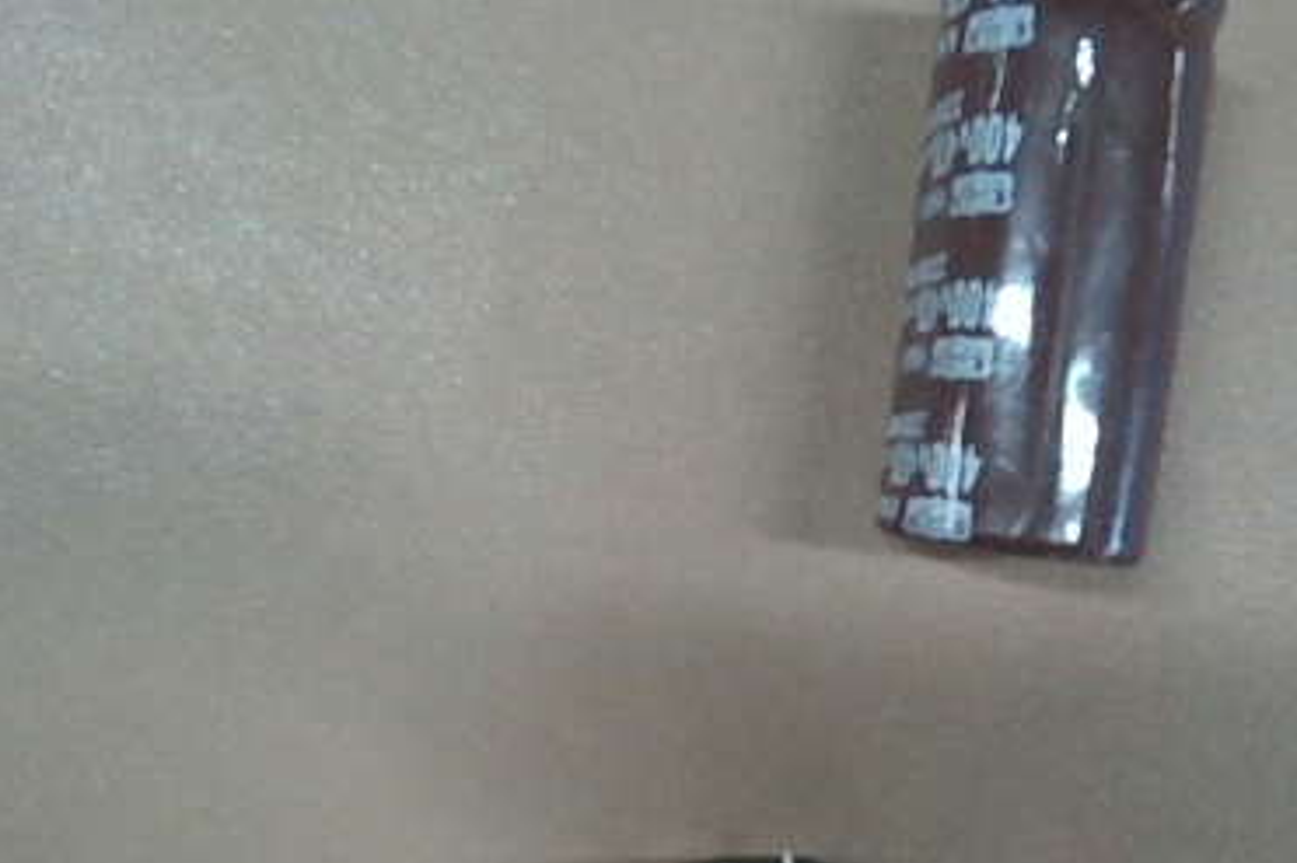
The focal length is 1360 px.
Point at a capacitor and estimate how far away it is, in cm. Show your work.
Position in the image: (1078, 33)
Edges: (919, 225), (1186, 258)
Size in the image = √((1186 − 919)² + (258 − 225)²) = 269 px
Real size ≈ 2.8 cm
Distance = focal length × real size / size in the image = 1360 × 2.8 / 269 = 14.2 cm
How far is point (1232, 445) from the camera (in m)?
0.166
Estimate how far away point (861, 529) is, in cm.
16.4
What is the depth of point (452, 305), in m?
0.158
